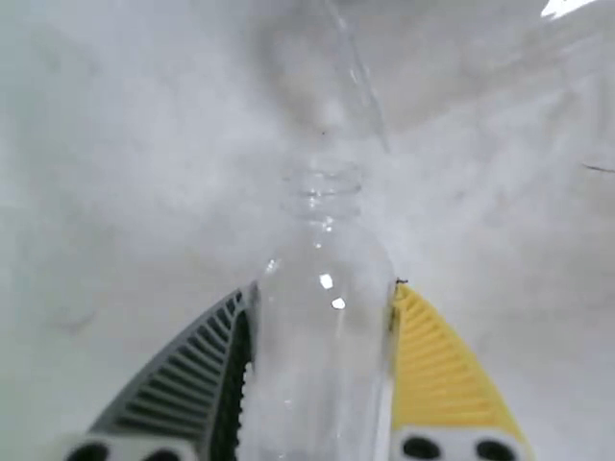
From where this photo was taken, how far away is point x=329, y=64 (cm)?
Approx. 14.1 centimetres
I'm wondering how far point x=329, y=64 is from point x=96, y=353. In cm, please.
Approx. 13.5 centimetres
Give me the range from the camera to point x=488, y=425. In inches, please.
Approx. 3.5 inches
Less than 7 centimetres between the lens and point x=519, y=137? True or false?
False
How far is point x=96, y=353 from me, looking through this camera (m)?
Approx. 0.165 metres
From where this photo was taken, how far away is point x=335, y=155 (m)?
Approx. 0.144 metres
